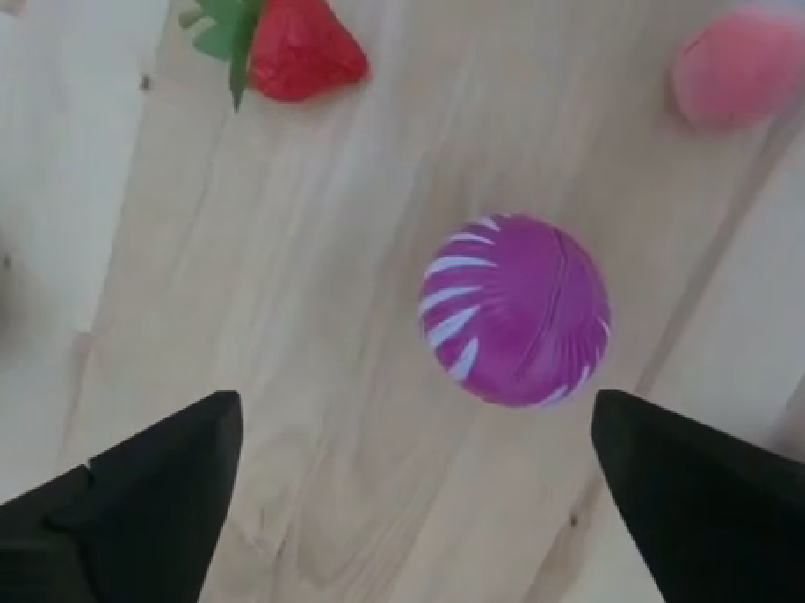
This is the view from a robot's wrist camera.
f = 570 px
If a robot asked for the rightmost of the magenta striped ball and the strawberry seen at column 285, row 43 picked the magenta striped ball, did it make a mistake?
Answer:
no
If x runs from the photo's left edge rightward, is the magenta striped ball's x minus the strawberry seen at column 285, row 43's x positive?
Answer:
yes
